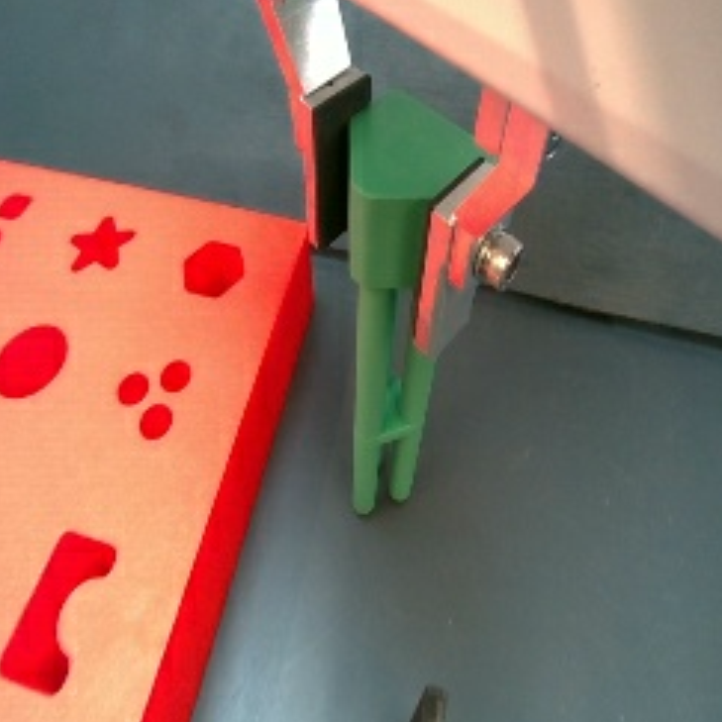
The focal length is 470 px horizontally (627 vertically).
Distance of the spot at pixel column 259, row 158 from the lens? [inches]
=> 13.1
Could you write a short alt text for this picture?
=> A robot gripper holds a green peg with thin prongs beside a red board with shaped holes.
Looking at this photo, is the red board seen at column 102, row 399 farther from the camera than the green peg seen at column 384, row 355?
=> yes
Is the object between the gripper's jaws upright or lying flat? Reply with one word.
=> Upright
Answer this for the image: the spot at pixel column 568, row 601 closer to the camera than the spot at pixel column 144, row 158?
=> yes
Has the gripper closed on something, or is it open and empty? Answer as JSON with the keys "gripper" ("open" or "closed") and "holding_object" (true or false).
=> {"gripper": "closed", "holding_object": true}
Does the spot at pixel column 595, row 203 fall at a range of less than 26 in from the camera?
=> yes
